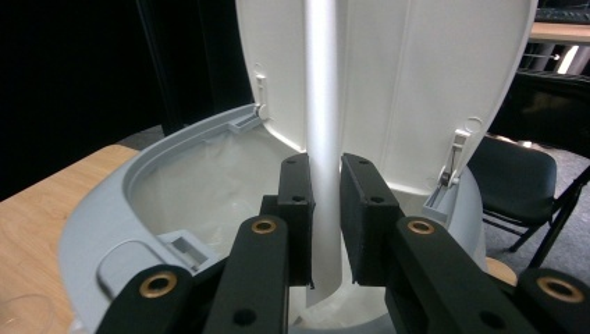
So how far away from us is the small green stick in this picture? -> This photo doesn't show any small green stick.
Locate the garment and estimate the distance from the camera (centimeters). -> This photo doesn't show any garment.
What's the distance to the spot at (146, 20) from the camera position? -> 127.7 centimetres
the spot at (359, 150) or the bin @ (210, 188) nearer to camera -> The spot at (359, 150)
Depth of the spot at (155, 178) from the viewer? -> 19.6 centimetres
